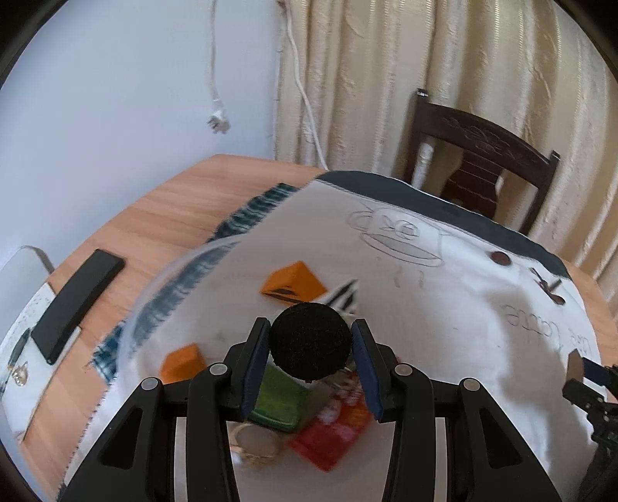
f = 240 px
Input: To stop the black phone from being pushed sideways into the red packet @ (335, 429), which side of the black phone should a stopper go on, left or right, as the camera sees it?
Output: right
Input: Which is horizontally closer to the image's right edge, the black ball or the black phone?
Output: the black ball
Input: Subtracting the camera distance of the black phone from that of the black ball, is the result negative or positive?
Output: negative
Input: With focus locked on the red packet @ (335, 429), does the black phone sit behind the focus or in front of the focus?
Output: behind the focus
